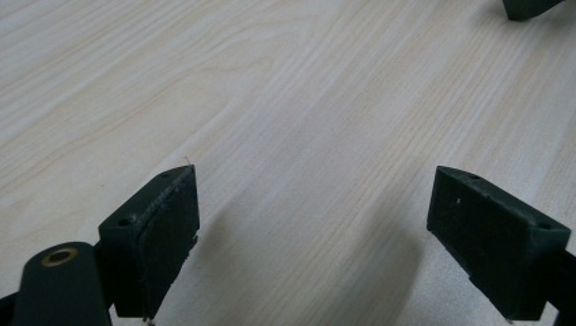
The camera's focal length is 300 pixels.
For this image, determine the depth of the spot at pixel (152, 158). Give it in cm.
12.3 cm

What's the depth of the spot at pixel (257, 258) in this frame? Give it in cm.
10.5 cm

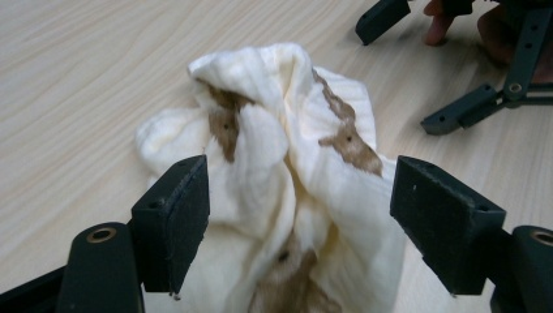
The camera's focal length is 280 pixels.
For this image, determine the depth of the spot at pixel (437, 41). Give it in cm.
23.3 cm

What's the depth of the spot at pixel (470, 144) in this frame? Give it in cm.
18.5 cm

